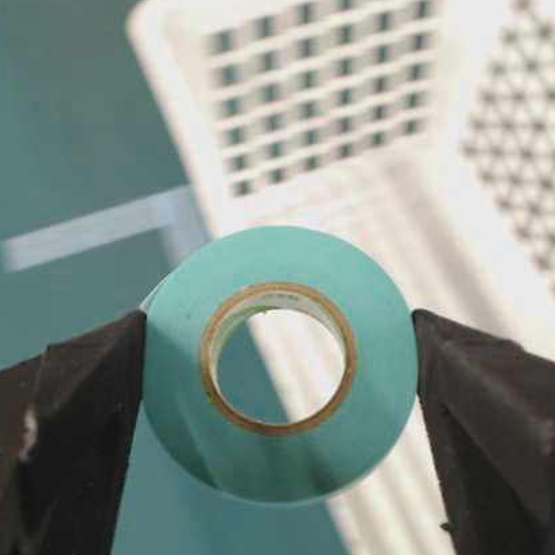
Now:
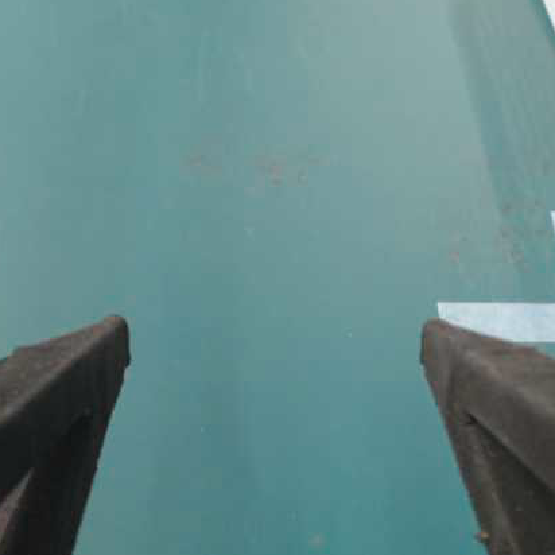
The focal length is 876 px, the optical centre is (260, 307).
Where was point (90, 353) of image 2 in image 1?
on the gripper
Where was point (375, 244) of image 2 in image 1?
out of view
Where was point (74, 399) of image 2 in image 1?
on the gripper
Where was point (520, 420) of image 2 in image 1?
on the gripper
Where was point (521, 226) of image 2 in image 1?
out of view
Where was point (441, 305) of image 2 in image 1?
out of view
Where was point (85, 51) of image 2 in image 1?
out of view
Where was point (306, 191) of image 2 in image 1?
out of view
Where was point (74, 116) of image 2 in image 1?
out of view
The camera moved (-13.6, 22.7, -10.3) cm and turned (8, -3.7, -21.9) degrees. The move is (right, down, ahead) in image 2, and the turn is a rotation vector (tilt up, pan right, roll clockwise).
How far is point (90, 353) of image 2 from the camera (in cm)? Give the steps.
Same point in image 1: it moves with the camera, so can't triangulate
Estimated depth: about 13.0 cm
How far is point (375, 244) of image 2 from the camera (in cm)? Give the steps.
Same point in image 1: out of view, so can't triangulate
Estimated depth: about 34.6 cm
